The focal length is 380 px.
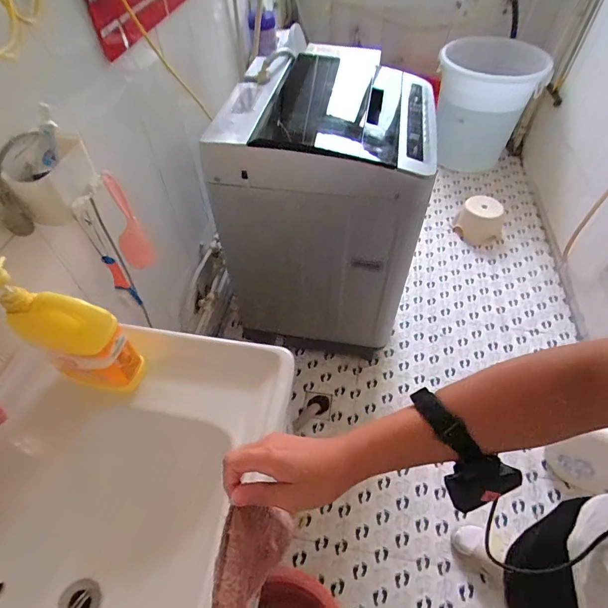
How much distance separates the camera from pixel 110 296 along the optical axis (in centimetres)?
77.4

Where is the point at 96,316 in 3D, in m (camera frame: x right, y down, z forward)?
(-0.279, 0.017, 0.514)

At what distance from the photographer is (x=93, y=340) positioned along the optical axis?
20.54 inches

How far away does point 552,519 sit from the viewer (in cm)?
63.3

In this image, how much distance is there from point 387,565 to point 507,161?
6.239 feet

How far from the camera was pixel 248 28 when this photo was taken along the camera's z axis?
4.499 feet

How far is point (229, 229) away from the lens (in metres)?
1.087

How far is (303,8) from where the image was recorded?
6.445ft

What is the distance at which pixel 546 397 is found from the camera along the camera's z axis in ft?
1.215

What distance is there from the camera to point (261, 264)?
1.208 m

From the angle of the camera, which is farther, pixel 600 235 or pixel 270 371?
pixel 600 235

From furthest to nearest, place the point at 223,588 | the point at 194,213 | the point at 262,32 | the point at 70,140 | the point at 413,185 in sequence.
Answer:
the point at 262,32
the point at 194,213
the point at 413,185
the point at 70,140
the point at 223,588

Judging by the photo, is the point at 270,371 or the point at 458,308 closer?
the point at 270,371

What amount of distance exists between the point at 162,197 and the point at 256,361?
0.691 metres

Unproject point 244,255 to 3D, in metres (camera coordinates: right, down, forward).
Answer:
(-0.183, -0.148, 1.175)

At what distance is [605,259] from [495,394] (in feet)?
4.448

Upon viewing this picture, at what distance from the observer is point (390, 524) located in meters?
1.131

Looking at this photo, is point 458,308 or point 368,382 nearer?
point 368,382

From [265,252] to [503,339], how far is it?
967 mm

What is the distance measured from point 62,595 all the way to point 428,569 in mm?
910

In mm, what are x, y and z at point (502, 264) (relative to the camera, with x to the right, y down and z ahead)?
(854, -170, 1642)

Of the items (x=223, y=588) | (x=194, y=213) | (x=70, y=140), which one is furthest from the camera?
(x=194, y=213)

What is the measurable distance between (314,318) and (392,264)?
13.90 inches
